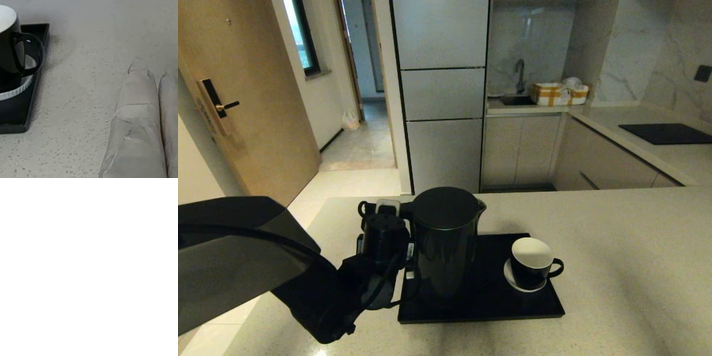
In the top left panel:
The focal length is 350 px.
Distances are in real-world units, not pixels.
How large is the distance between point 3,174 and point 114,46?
25.3 cm

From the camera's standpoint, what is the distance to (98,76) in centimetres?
47.9

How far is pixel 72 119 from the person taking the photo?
1.389 ft

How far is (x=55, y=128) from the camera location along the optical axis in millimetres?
414

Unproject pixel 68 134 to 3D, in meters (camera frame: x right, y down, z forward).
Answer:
(-0.021, 0.052, 0.406)

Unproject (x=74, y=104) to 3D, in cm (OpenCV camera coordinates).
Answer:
(-1.6, 2.0, 44.1)

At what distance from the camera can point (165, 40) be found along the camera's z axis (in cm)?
53.2

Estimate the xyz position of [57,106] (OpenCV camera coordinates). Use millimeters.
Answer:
(-37, 22, 443)

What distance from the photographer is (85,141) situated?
39.4 centimetres

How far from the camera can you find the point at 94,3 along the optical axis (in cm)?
63.5

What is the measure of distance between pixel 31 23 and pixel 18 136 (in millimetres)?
244

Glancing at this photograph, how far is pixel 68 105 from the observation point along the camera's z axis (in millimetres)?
442

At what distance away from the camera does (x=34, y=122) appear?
1.396 ft

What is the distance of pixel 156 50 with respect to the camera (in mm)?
513
